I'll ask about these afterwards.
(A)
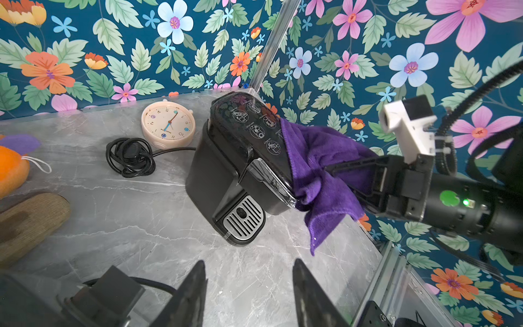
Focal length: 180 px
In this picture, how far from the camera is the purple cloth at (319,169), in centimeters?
Maybe 24.3 cm.
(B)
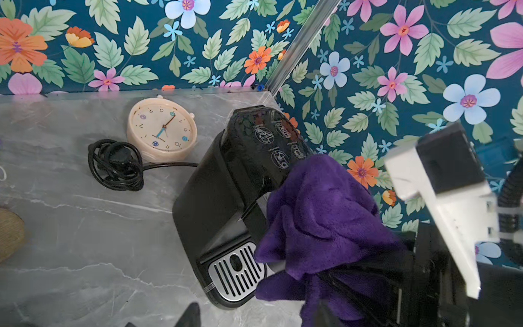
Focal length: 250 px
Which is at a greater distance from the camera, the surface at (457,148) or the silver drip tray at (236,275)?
The silver drip tray at (236,275), by depth.
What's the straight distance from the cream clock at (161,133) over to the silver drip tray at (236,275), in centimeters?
Just about 27.6 cm.
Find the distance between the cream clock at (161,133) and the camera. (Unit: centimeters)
I'd say 47.7 cm.
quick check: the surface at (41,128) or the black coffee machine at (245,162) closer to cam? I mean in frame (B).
The black coffee machine at (245,162) is nearer.
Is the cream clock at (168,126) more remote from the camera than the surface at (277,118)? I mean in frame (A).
Yes.
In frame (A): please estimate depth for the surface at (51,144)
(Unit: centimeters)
36.5 cm from the camera.
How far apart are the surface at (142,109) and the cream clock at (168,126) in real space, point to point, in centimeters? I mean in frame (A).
roughly 10.0 cm
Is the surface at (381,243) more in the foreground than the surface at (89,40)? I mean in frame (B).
Yes.
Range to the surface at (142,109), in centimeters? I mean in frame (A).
Approximately 48.8 cm.
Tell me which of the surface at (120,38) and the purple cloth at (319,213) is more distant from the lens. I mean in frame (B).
The surface at (120,38) is deeper.
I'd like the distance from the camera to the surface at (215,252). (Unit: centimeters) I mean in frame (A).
I'd estimate 38.2 cm.
